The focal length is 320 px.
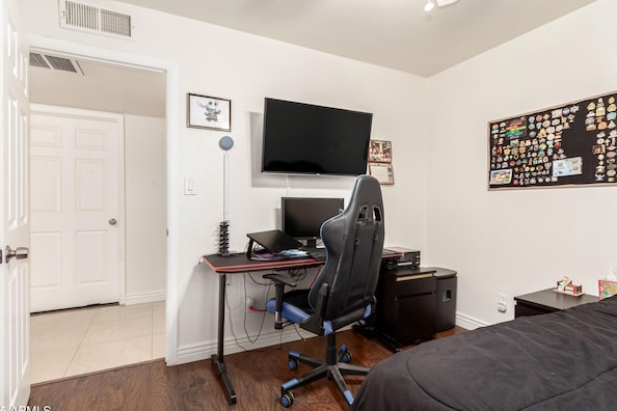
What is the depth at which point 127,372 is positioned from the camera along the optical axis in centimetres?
214

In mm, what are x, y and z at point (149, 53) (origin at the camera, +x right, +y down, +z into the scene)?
(-1075, -1024, 2183)

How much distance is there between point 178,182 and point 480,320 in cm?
270

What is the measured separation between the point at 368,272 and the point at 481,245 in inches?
57.6

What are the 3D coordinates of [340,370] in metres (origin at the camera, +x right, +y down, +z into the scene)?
(0.19, 1.00, 1.94)

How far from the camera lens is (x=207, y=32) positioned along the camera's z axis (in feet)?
7.69

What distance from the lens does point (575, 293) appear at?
6.64 ft

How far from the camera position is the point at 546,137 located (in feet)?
7.53

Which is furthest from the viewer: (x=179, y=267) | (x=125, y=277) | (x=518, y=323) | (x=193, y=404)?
(x=125, y=277)

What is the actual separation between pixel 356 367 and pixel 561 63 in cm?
247

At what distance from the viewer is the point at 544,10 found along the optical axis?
84.2 inches

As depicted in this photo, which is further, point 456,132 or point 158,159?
point 158,159

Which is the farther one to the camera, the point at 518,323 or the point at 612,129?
the point at 612,129

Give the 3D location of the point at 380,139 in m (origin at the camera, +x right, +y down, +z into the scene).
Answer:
(0.68, -0.62, 3.04)

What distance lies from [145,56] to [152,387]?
213cm

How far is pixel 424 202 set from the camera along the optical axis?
3.30m

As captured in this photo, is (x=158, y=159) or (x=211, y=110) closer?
(x=211, y=110)

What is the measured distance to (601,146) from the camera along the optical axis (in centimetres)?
201

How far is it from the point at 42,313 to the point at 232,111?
2856 mm

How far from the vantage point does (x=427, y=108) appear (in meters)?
3.29

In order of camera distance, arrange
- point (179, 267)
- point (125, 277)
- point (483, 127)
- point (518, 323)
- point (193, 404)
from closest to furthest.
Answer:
point (518, 323) < point (193, 404) < point (179, 267) < point (483, 127) < point (125, 277)

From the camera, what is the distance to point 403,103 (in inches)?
125

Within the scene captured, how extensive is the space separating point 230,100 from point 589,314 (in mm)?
2418
